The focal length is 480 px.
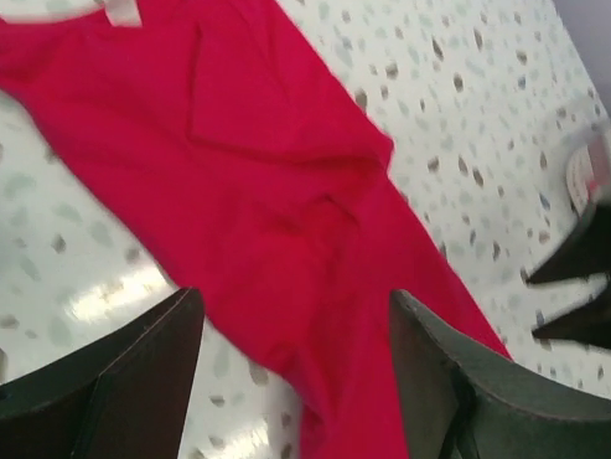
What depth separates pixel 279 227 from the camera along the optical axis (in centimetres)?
39.9

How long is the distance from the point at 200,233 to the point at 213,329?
73 mm

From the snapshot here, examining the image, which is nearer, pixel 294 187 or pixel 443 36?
pixel 294 187

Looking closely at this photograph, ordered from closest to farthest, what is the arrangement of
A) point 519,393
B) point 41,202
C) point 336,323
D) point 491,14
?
1. point 519,393
2. point 41,202
3. point 336,323
4. point 491,14

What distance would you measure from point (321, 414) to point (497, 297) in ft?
0.756

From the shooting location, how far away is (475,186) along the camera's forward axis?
0.515 meters

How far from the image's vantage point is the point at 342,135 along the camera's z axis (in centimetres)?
43.8

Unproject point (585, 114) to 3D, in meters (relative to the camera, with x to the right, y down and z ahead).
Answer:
(0.378, -0.155, 0.632)

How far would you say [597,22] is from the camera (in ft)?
2.209

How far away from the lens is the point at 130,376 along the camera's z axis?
92mm

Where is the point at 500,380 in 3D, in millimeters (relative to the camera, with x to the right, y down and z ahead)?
(32, 25, 78)

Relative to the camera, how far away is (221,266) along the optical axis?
0.373 metres

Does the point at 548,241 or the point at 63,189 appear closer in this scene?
the point at 63,189

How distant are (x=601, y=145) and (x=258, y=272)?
0.821 ft

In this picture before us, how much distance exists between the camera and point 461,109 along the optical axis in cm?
53.2

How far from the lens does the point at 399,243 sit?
0.448 meters

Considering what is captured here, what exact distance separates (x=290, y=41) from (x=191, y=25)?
0.302 feet
